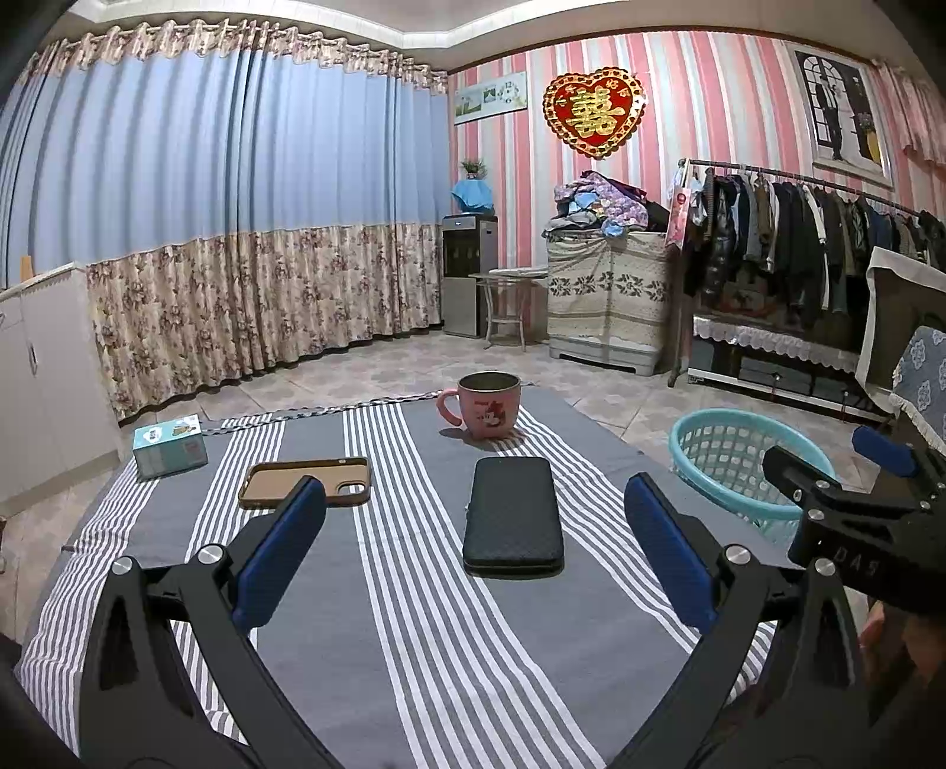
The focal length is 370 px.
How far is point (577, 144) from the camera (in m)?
2.273
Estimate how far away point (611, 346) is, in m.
2.134
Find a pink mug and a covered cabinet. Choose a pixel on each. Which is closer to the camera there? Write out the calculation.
Pink mug: pixel (488, 404), depth: about 43.1 cm
Covered cabinet: pixel (609, 296), depth: about 205.4 cm
Compare the depths: 43.1 < 205.4
Closer to the camera: pink mug
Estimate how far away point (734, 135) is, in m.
1.540
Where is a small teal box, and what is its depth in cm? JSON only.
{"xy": [170, 445], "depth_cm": 33.8}
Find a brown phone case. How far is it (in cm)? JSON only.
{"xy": [279, 483], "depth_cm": 35.1}
